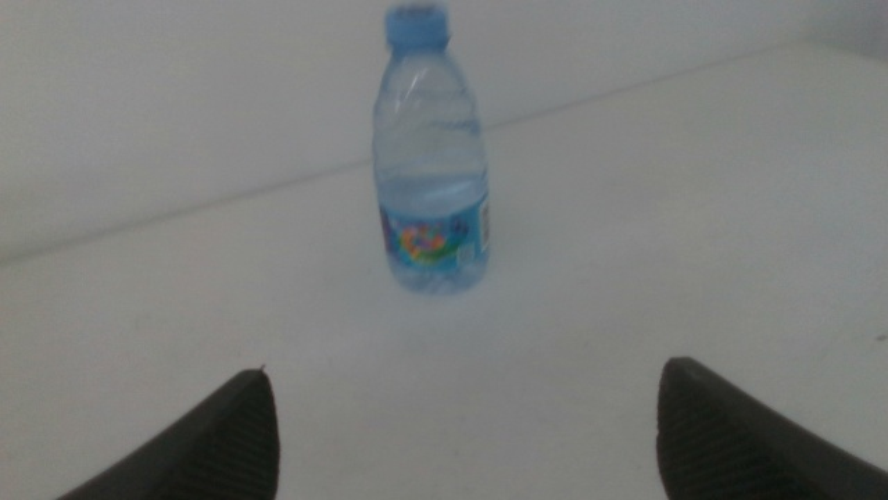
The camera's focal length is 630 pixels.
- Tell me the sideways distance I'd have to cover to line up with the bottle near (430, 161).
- Estimate: 1.1 cm to the left.
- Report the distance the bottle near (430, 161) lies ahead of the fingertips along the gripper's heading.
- Something like 22.2 cm.
